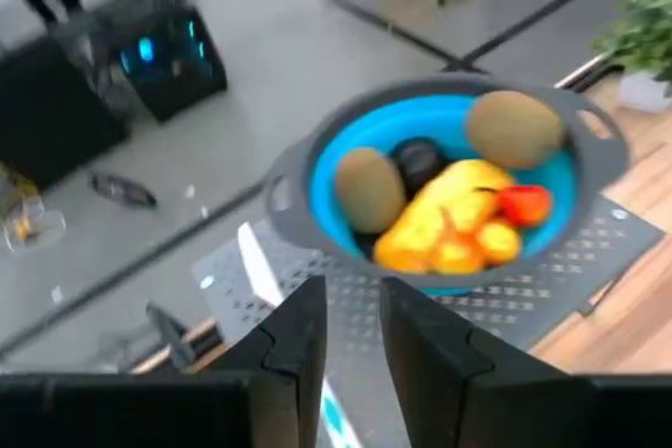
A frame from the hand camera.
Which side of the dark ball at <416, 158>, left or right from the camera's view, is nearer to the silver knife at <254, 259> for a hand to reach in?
Left
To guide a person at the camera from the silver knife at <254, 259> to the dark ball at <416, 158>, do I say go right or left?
Right
